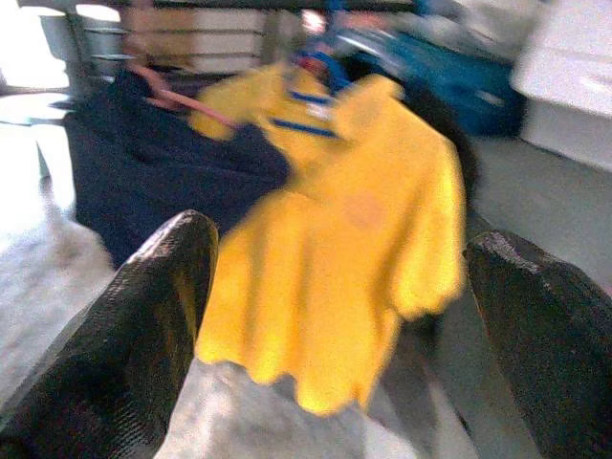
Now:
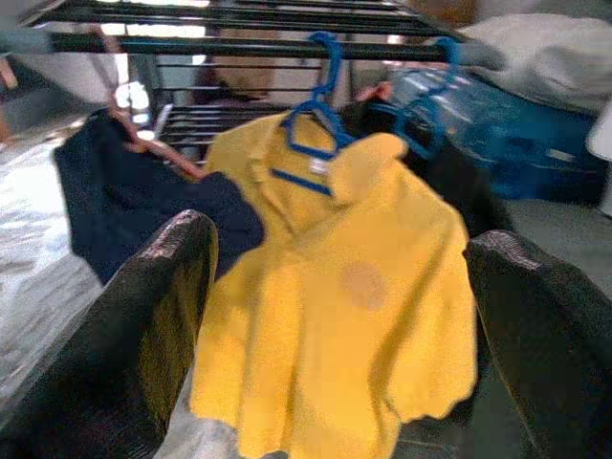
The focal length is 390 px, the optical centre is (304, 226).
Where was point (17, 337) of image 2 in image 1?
out of view
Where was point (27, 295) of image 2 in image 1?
out of view
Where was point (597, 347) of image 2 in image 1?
on the gripper
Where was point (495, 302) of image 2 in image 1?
on the gripper
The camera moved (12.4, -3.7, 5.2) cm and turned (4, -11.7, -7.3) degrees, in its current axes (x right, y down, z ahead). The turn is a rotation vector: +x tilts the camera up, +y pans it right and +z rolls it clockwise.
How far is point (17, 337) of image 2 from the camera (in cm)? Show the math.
Match in image 1: out of view, so can't triangulate
Depth ≈ 105.0 cm
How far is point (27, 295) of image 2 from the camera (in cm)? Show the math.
Match in image 1: out of view, so can't triangulate
Depth ≈ 118.3 cm
